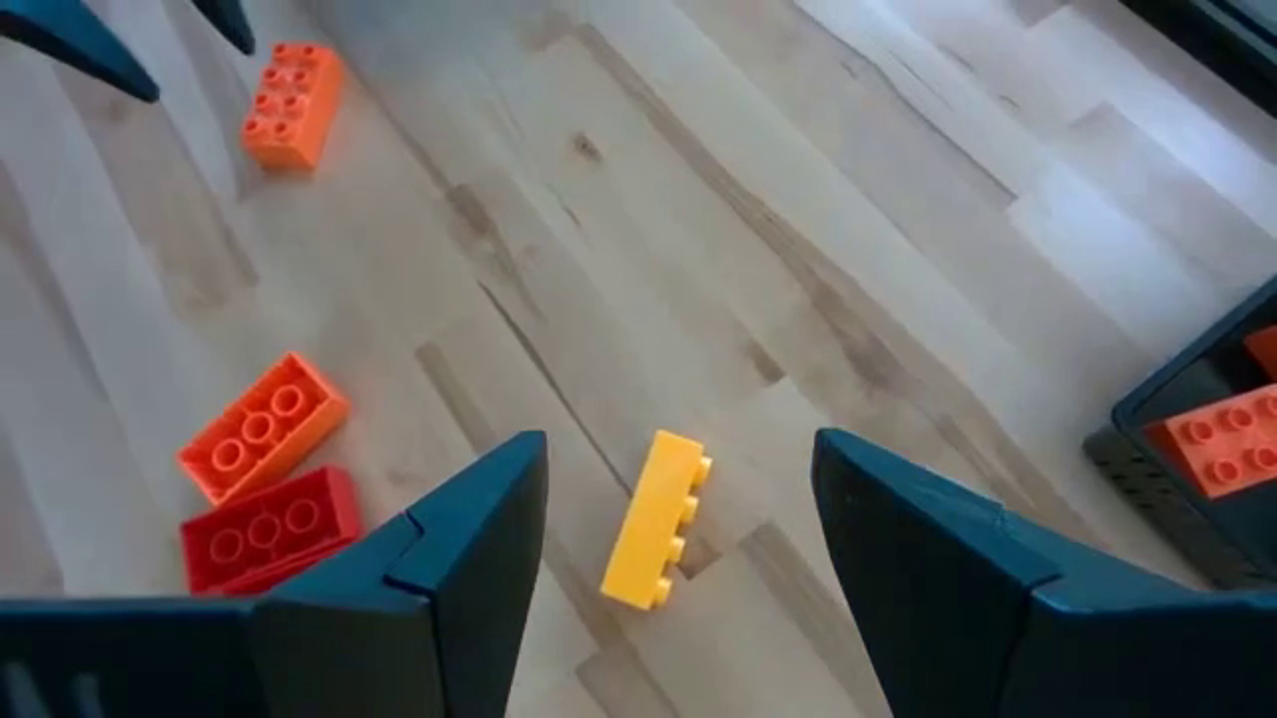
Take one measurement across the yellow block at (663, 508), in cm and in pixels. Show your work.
Real span ~ 6.5 cm
Edge pixels: (628, 606), (688, 439)
Span in pixels = sqrt((688 - 628)**2 + (606 - 439)**2) = 177 px
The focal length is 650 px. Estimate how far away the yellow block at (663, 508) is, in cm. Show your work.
Depth = focal length * real span / span in pixels = 650 * 6.5 / 177 = 23.9 cm
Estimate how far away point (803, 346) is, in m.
0.292
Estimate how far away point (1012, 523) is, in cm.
7.4
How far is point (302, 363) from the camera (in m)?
0.283
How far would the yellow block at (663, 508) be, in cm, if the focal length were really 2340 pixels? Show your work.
Depth = focal length * real span / span in pixels = 2340 * 6.5 / 177 = 85.9 cm
